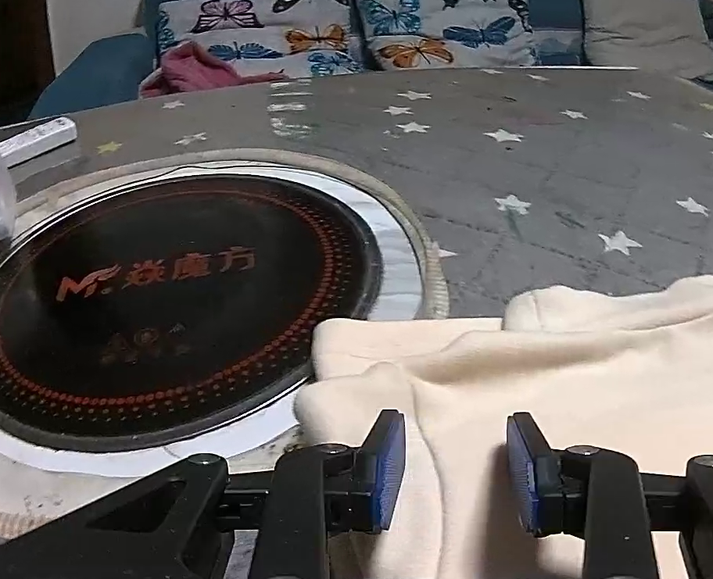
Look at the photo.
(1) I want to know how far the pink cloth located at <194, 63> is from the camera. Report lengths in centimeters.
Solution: 146.0cm.
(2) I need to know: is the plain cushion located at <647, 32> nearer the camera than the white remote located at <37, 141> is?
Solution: No.
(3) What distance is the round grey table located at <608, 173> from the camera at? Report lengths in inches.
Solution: 14.9in.
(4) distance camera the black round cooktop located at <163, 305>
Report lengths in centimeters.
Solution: 27.6cm.
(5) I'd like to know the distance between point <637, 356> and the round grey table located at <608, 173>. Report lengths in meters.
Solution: 0.221m.
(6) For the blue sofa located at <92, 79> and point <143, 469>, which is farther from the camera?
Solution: The blue sofa located at <92, 79>.
